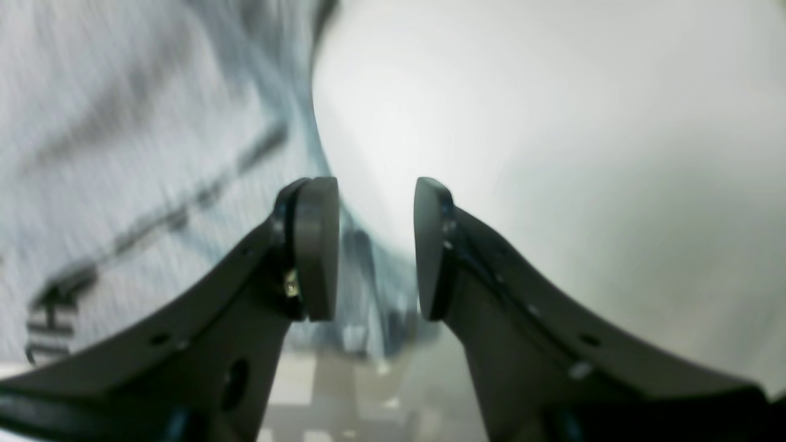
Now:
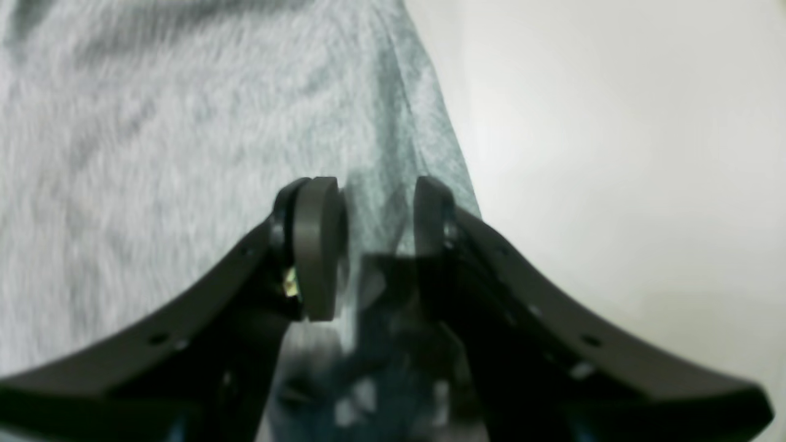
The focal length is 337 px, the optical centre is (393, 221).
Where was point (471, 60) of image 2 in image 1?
out of view
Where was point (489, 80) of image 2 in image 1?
out of view
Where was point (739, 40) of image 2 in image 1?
out of view
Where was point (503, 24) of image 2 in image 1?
out of view
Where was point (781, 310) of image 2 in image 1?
out of view
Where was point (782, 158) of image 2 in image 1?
out of view
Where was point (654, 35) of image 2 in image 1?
out of view
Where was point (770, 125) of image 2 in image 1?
out of view
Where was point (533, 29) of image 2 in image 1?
out of view
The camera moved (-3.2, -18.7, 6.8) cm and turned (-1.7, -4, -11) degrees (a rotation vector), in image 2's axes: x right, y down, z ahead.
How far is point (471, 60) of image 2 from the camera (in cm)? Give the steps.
Same point in image 1: out of view, so can't triangulate
Estimated depth ≈ 11.1 cm
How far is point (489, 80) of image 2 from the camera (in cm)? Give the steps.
Same point in image 1: out of view, so can't triangulate
Estimated depth ≈ 11.0 cm
